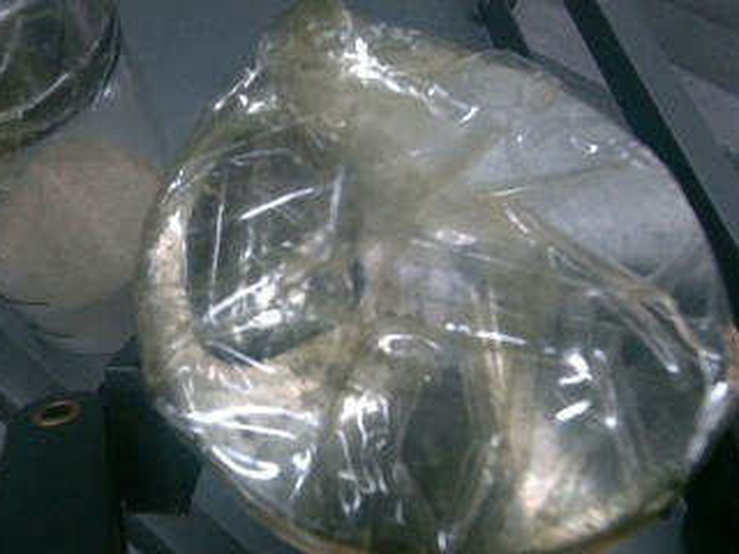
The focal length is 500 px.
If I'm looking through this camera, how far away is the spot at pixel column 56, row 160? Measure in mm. About 85 millimetres
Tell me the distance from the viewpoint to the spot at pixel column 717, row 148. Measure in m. About 0.143 metres
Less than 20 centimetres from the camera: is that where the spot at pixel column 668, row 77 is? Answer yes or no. Yes
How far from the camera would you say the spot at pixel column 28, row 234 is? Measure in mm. About 92 millimetres
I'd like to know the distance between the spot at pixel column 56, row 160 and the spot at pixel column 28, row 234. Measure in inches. About 0.7 inches
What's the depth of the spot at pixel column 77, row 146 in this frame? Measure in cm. About 8.7 centimetres
